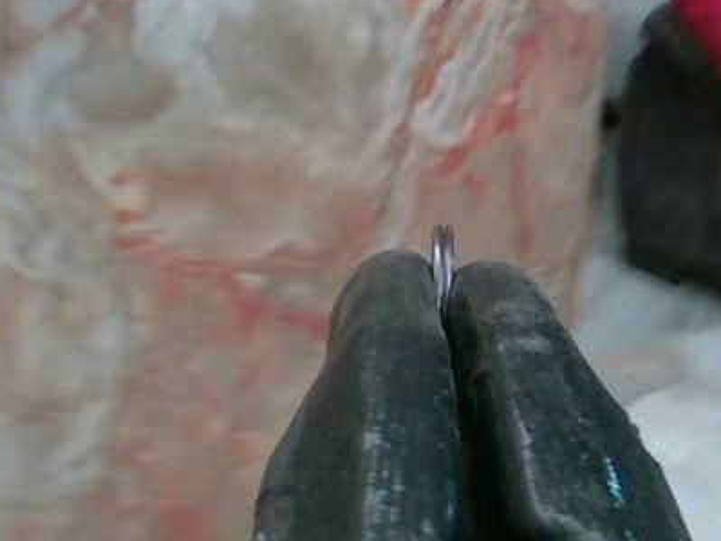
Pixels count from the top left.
- How far does the point at 192,474 lie from the point of view of this shot?
- 55.8 cm.
- From where this photo was taken, how far away is the point at 131,218?
- 44.7 cm.
- From the camera, how far is the point at 483,337?
- 7.2 cm.
- If I drew a straight line from the point at 20,455 to the point at 479,149, how long would it be?
- 45.7 cm.
- Pick the nearer of the point at 118,453 and the point at 479,149.
- The point at 118,453.
- Based on this photo, what's the distance between the point at 118,453 and the point at 192,474?
- 7.4 cm.
- I want to know how far the point at 223,216 is from the camera.
- 49.5 cm.
